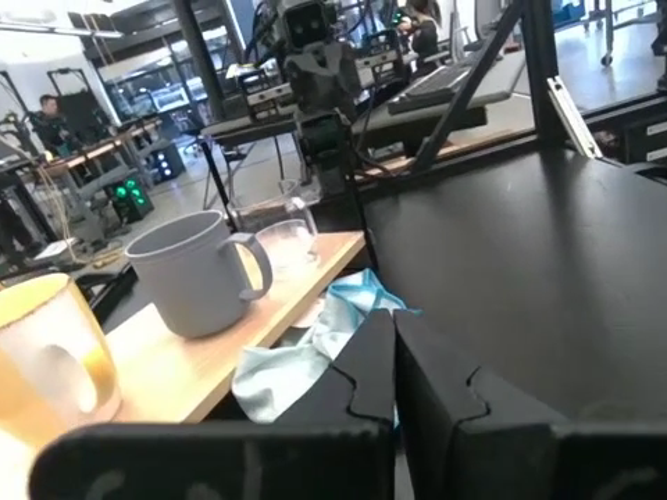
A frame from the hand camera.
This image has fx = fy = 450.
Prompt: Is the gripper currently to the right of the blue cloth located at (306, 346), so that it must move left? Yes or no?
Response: yes

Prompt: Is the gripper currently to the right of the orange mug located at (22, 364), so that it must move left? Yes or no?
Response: yes

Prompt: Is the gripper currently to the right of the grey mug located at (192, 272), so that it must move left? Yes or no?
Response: yes

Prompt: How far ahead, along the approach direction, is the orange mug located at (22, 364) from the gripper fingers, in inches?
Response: roughly 5.2in

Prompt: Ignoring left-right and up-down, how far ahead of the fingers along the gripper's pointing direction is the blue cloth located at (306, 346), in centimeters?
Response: roughly 23.1cm

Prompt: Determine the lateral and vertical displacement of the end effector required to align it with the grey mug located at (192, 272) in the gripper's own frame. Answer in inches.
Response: left 5.5in and down 3.3in

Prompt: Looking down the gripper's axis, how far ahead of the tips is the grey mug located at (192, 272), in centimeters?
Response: roughly 24.1cm

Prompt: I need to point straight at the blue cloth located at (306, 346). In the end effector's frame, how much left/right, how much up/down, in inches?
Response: left 1.9in and down 5.7in

